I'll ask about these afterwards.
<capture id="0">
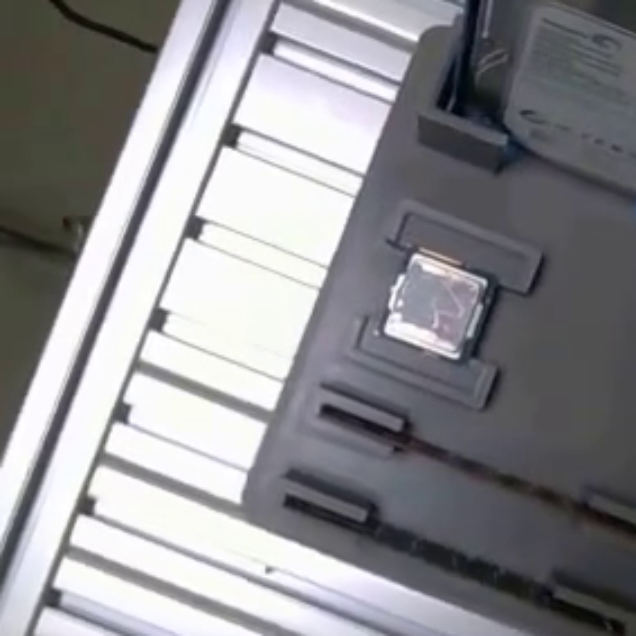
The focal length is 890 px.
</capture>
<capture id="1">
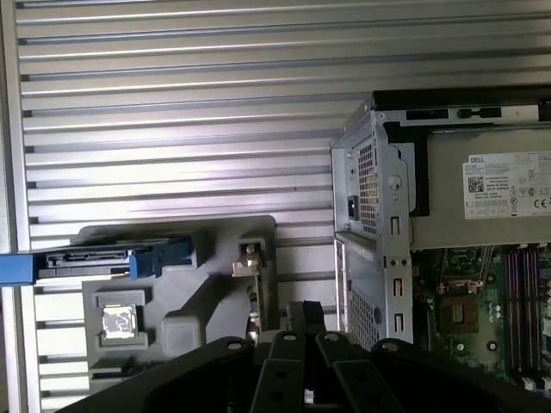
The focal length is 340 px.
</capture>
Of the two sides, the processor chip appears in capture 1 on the left.
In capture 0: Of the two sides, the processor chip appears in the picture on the right.
